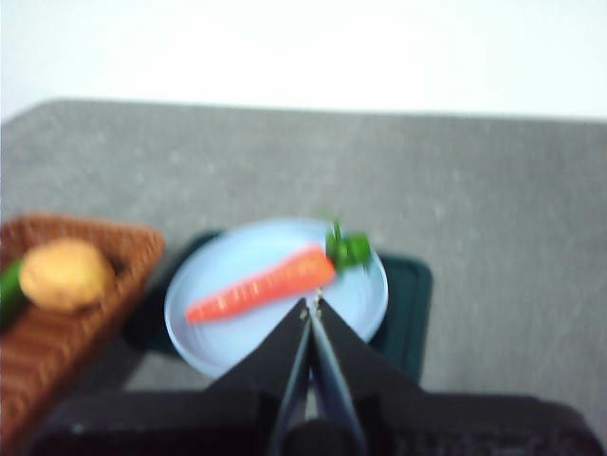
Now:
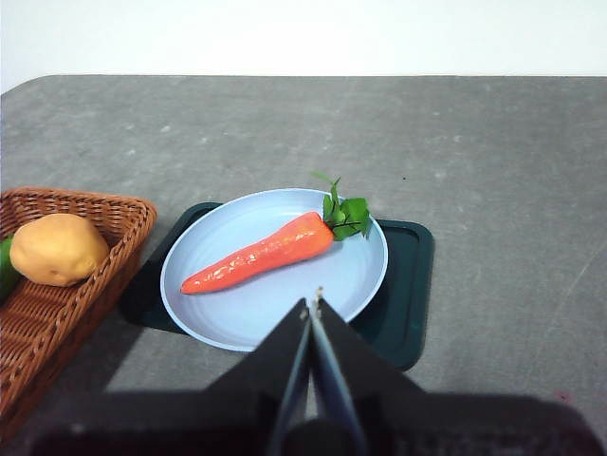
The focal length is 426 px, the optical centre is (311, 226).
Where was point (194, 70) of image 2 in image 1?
[204, 100]
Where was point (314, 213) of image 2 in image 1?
[316, 246]
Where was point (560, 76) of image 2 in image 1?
[557, 117]
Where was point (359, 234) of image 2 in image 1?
[360, 267]
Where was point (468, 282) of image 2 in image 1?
[465, 319]
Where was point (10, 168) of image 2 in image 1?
[20, 190]
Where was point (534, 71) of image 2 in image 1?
[532, 112]
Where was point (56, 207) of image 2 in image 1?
[65, 233]
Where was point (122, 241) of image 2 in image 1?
[129, 268]
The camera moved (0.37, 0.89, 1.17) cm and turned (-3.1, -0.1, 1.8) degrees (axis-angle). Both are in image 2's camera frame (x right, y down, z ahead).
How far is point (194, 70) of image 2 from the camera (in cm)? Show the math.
Match in image 1: (204, 100)
Lens distortion: small
Corrected for the turn = (204, 100) rotated by (3.1, 0.1, -1.8) degrees = (199, 78)
Disparity in y = 78 - 70 = 8 px, too small to triangulate
Estimated depth: about 79.4 cm
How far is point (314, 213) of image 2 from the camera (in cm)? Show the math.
Match in image 1: (316, 246)
Lens distortion: small
Corrected for the turn = (316, 246) rotated by (3.1, 0.1, -1.8) degrees = (317, 223)
Disparity in y = 223 - 213 = 10 px
Pixels from centre = 223 - 226 = -3 px
Depth = (focal length * move down - pixels from centre * move ahead) / disparity = (426 * 0.89 - (-3) * 1.17) / 10 = (379.14 - (-3.51)) / 10 = 382.65 / 10 = 38.3 cm
